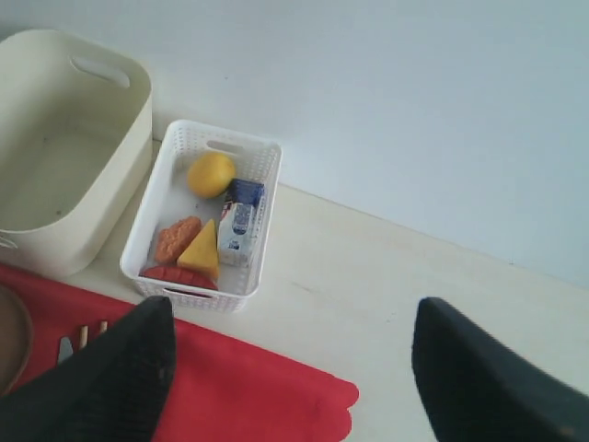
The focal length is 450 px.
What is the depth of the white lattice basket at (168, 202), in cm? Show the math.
Real span: about 22.5 cm
Opposite edges: (181, 305), (224, 129)
Span in pixels = sqrt((224 - 181)^2 + (305 - 129)^2) = 181 px
Distance = focal length * real span / span in pixels = 450 * 22.5 / 181 = 55.9 cm
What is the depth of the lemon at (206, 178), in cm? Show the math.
Real span: about 6.4 cm
Opposite edges: (194, 192), (228, 157)
Span in pixels = sqrt((228 - 194)^2 + (192 - 157)^2) = 49 px
Distance = focal length * real span / span in pixels = 450 * 6.4 / 49 = 58.8 cm
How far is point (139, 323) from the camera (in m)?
0.098
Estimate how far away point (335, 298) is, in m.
0.586
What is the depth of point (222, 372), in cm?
50.9
